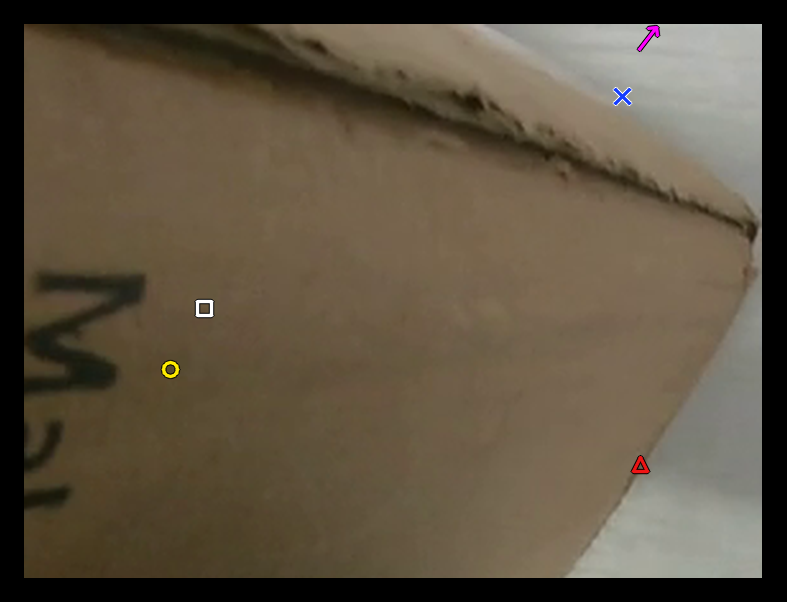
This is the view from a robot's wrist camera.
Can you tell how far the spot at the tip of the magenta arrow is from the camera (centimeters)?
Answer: 18.7 cm
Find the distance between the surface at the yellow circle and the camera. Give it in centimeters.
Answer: 6.9 cm
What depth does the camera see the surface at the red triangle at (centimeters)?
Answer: 19.4 cm
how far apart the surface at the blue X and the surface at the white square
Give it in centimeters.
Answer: 14.0 cm
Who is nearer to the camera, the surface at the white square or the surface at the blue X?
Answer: The surface at the white square
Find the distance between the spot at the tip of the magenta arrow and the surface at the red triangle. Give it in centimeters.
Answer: 8.3 cm
